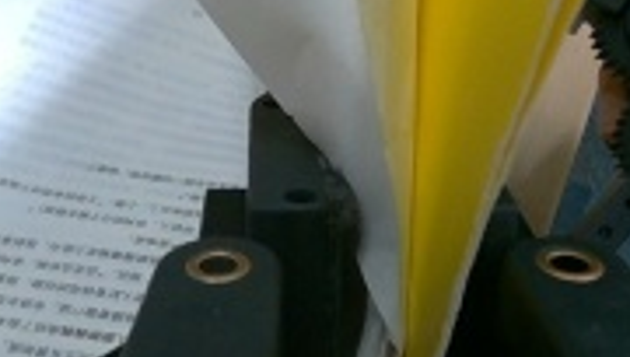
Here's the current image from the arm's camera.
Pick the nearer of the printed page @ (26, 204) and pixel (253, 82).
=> printed page @ (26, 204)
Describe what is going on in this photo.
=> A black gripper is seen up close, with a yellow sheet or cover and a white sheet standing upright between its jaws. To the left, a white page covered in lines of dark printed text fills the background. Part of a toothed, gear-like object shows at the upper right edge.
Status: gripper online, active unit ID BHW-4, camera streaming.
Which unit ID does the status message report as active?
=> Unit ID BHW-4
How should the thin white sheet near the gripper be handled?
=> Hold it gently and move it slowly so that it doesn't crease or tear.
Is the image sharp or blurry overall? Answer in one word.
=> Blurry
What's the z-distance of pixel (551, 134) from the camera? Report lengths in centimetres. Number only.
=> 31.1
